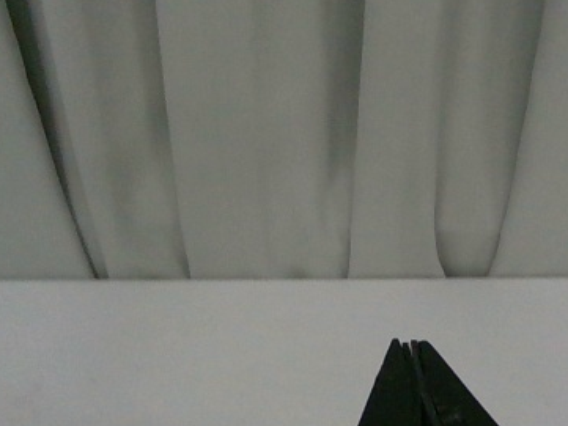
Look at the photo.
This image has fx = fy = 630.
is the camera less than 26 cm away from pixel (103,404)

Nope.

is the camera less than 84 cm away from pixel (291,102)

Yep.

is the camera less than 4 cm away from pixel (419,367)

Nope.

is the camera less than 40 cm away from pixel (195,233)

Nope.

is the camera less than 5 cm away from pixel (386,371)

Nope.

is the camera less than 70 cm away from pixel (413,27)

Yep.

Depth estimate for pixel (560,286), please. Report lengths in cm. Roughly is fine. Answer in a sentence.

Pixel (560,286) lies at roughly 51 cm from the camera.

